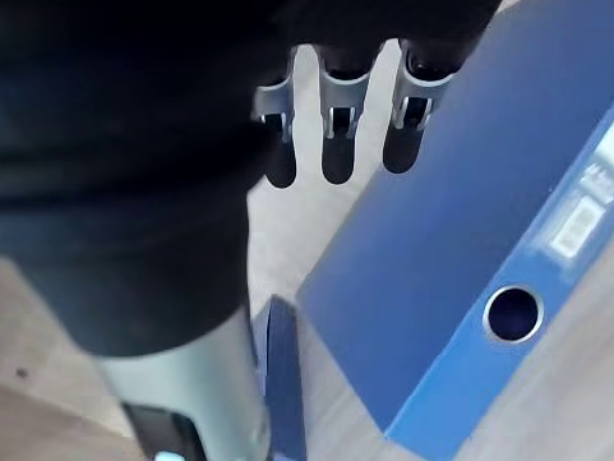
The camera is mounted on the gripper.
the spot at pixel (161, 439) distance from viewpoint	5.9 cm
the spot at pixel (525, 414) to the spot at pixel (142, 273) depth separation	10.9 cm
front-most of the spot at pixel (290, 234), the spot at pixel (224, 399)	The spot at pixel (224, 399)
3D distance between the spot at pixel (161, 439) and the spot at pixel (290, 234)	39.5 cm
